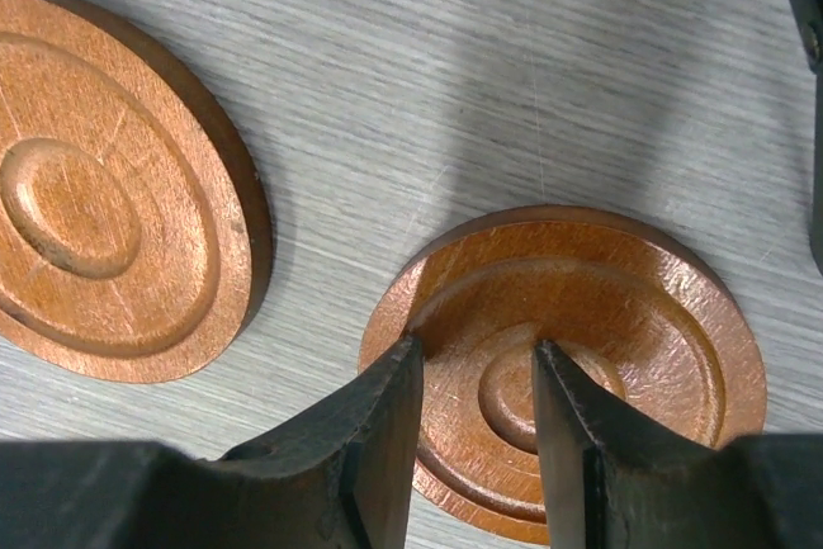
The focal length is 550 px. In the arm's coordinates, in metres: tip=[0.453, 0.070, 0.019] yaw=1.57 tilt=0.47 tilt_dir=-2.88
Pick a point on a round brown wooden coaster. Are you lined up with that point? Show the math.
Round brown wooden coaster: at (114, 233)
Where the gripper would land: (475, 350)
Gap right in the picture ~ -0.101 m
Gap up in the picture ~ 0.030 m
Picture right, in the arm's axes = (cos(yaw), sin(yaw)) = (cos(1.57), sin(1.57)) = (0.001, 1.000)
Picture up, in the arm's axes = (-sin(yaw), cos(yaw)) = (-1.000, 0.001)
Move = gap right * picture right + gap up * picture up = -0.101 * (0.001, 1.000) + 0.030 * (-1.000, 0.001) = (-0.030, -0.101) m
Goal = tip + move = (0.453, 0.070) + (-0.030, -0.101) = (0.423, -0.031) m
Distance to move = sqrt((-0.030)**2 + (-0.101)**2) = 0.105 m
Lined up (within 0.02 m)? 0.105 >= 0.02, so no
